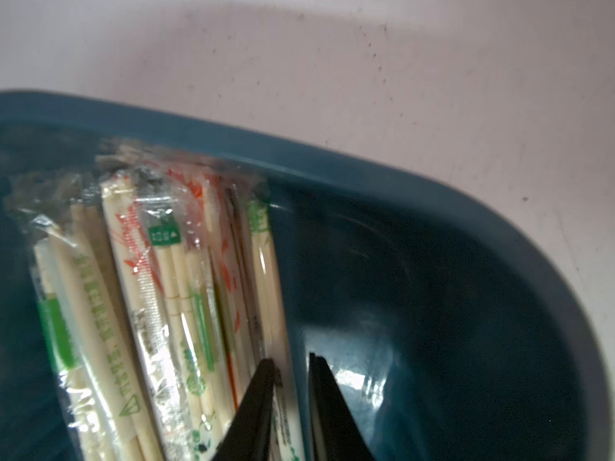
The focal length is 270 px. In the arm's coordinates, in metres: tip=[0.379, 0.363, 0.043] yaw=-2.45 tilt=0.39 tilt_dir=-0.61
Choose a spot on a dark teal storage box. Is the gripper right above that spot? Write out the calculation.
Dark teal storage box: pixel (373, 271)
Where the gripper would land: (298, 368)
Gap right in the picture ≈ 0.029 m
Gap up in the picture ≈ 0.028 m
Picture right, in the arm's axes = (cos(yaw), sin(yaw)) = (cos(-2.45), sin(-2.45)) = (-0.770, -0.638)
Picture up, in the arm's axes = (-sin(yaw), cos(yaw)) = (0.638, -0.770)
Move = gap right × picture right + gap up × picture up = 0.029 × (-0.770, -0.638) + 0.028 × (0.638, -0.770) = (-0.004, -0.040) m
Goal = tip + move = (0.379, 0.363) + (-0.004, -0.040) = (0.375, 0.323) m
Distance to move = √((-0.004)² + (-0.040)²) = 0.040 m
Lined up (within 0.02 m)? 0.040 ≥ 0.02, so no
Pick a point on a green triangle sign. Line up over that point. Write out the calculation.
Green triangle sign: pixel (130, 409)
Where the gripper would land: (298, 368)
Gap right in the picture ≈ -0.060 m
Gap up in the picture ≈ -0.015 m
Picture right, in the arm's axes = (cos(yaw), sin(yaw)) = (cos(-2.45), sin(-2.45)) = (-0.770, -0.638)
Picture up, in the arm's axes = (-sin(yaw), cos(yaw)) = (0.638, -0.770)
Move = gap right × picture right + gap up × picture up = -0.060 × (-0.770, -0.638) + (-0.015) × (0.638, -0.770) = (0.037, 0.050) m
Goal = tip + move = (0.379, 0.363) + (0.037, 0.050) = (0.416, 0.413) m
Distance to move = √(0.037² + 0.050²) = 0.062 m
Lined up before the move (within 0.02 m)? 0.062 ≥ 0.02, so no
